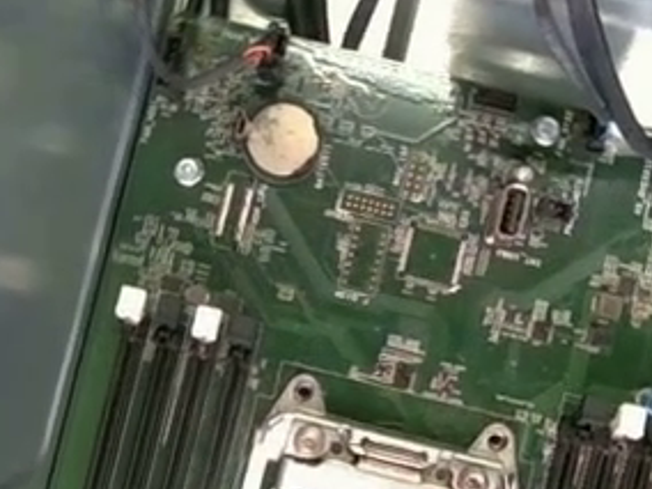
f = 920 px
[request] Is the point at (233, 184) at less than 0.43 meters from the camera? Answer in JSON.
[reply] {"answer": true}
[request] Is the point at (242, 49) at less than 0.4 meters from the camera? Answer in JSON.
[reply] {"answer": true}
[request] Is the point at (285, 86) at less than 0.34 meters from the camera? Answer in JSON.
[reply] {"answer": true}
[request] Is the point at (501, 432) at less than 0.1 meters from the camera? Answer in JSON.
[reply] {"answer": false}
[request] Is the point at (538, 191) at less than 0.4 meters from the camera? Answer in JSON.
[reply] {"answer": true}
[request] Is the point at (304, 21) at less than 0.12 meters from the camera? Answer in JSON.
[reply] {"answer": false}
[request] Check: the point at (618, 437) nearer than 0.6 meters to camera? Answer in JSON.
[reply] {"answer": true}
